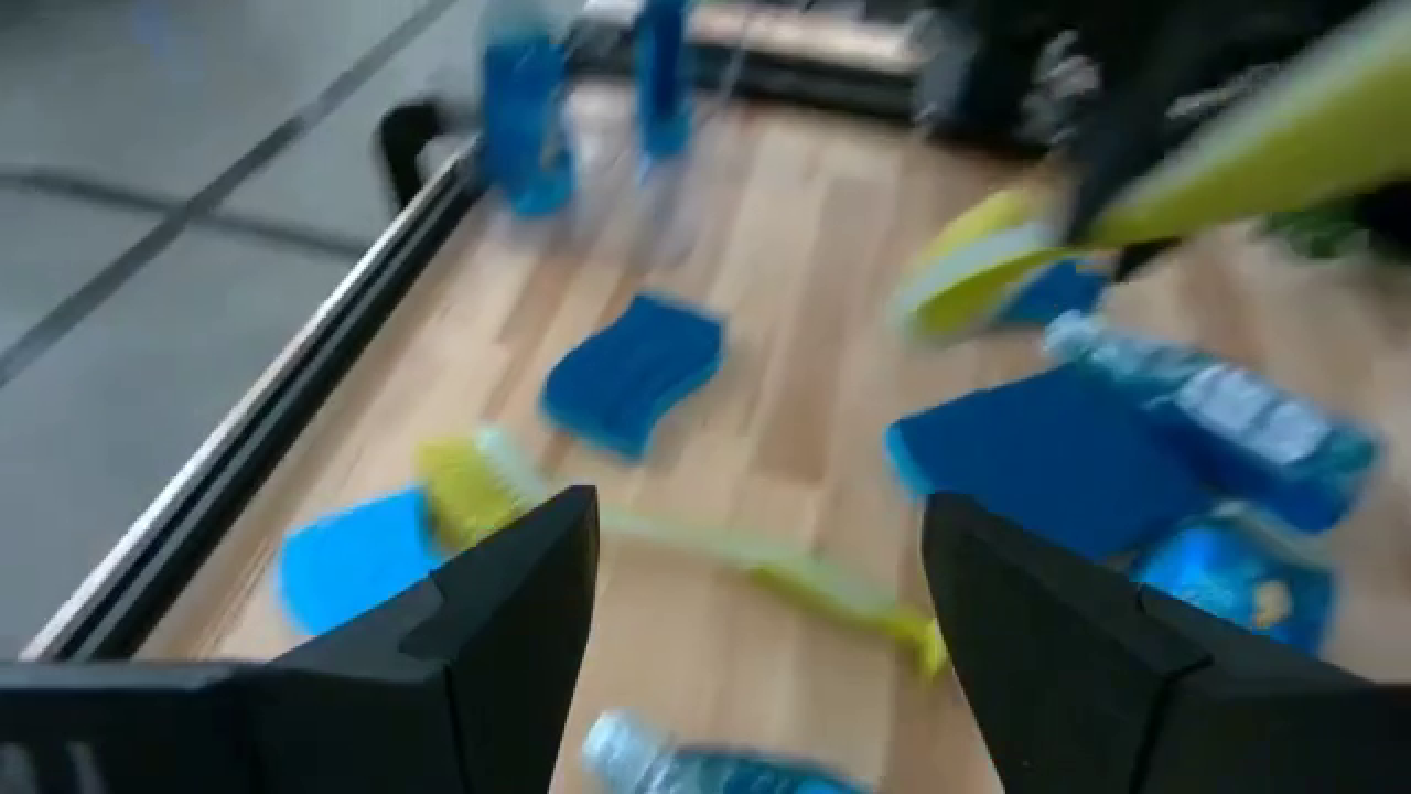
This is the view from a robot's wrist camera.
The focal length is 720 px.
Does the blue sponge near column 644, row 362 appear to the left or to the right of the soap bottle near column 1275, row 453 in the frame?
left
Quick check: is the blue sponge too wide for fingers that open to 1 inch? True or false?
true
